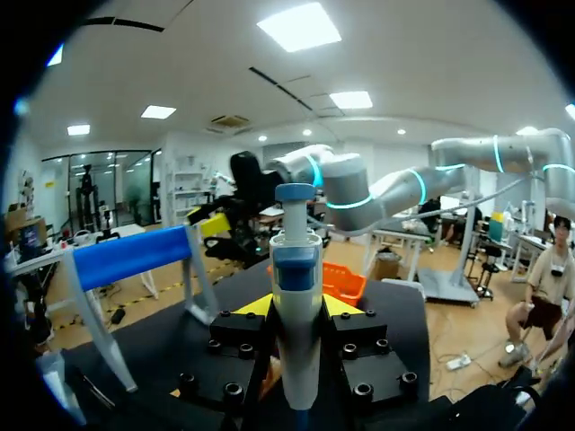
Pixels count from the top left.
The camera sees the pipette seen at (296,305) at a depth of 87 mm.
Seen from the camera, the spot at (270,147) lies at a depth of 6120 mm.
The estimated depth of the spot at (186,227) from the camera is 354 mm.
